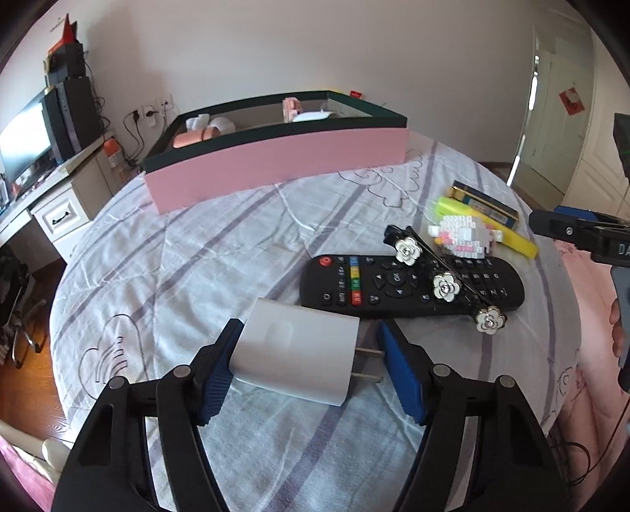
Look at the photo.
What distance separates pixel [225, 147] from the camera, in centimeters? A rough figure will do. 19
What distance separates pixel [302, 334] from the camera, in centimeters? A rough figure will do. 10
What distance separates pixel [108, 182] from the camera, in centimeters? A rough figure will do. 81
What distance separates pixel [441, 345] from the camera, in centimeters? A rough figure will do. 11
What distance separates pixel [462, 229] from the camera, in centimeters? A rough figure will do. 13
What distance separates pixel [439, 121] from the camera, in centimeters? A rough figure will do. 150
